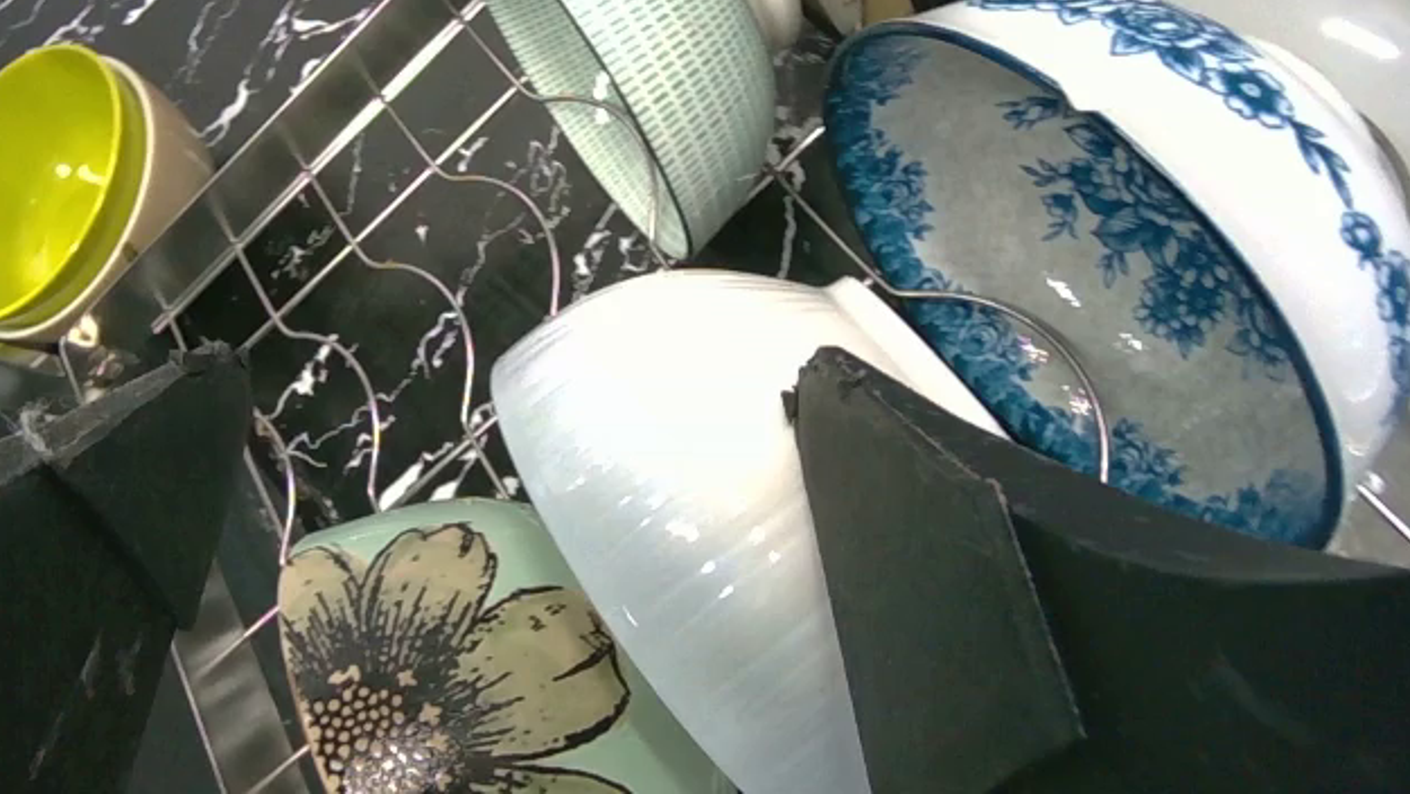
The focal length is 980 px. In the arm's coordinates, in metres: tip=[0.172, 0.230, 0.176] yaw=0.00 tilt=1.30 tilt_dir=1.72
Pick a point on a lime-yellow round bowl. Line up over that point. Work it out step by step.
Lime-yellow round bowl: pixel (30, 186)
Spot straight below the gripper: (570, 404)
Error right in the image ≈ -0.302 m
Error up in the image ≈ 0.152 m
Image right, in the arm's axes = (cos(yaw), sin(yaw)) = (cos(0.00), sin(0.00)) = (1.000, 0.000)
Image up, in the arm's axes = (-sin(yaw), cos(yaw)) = (0.000, 1.000)
Move = error right * image right + error up * image up = -0.302 * (1.000, 0.000) + 0.152 * (0.000, 1.000) = (-0.302, 0.152) m
Goal = tip + move = (0.172, 0.230) + (-0.302, 0.152) = (-0.130, 0.382) m
Length of the move = sqrt((-0.302)^2 + 0.152^2) = 0.338 m
Lined up already (within 0.02 m)? 0.338 >= 0.02, so no
